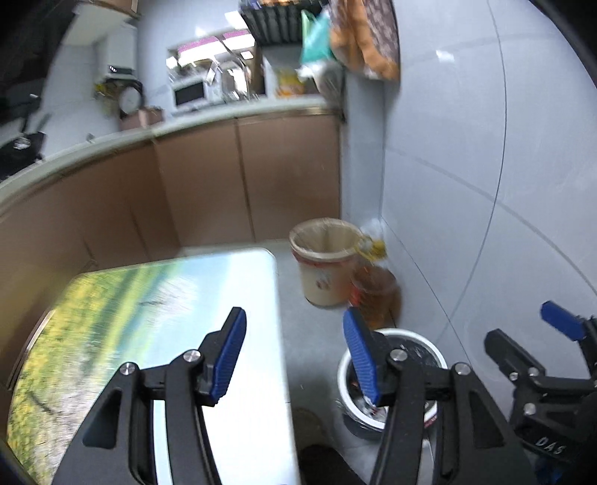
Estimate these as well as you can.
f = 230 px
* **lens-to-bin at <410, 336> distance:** 18.4 inches
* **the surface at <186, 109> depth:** 49.1 inches
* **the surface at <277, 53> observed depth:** 42.6 inches
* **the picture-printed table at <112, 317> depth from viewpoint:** 12.2 inches
